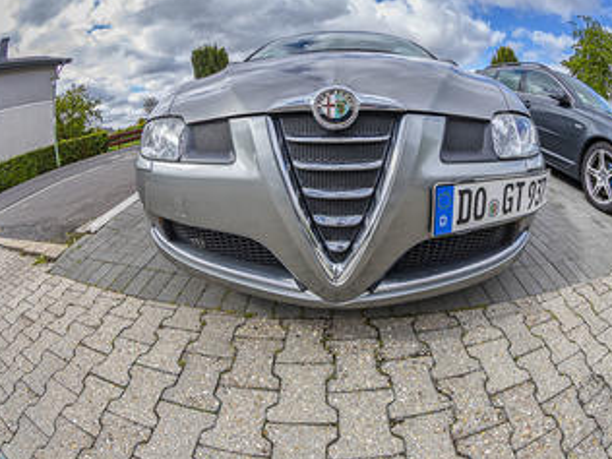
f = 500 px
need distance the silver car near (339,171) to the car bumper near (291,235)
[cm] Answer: around 32.0 cm
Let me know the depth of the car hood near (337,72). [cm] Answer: around 208.6 cm
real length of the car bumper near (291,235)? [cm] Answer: around 153.8 cm
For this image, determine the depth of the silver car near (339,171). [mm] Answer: around 2008 mm
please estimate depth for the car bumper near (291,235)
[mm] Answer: around 2012 mm
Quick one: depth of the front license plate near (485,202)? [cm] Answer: around 214.4 cm
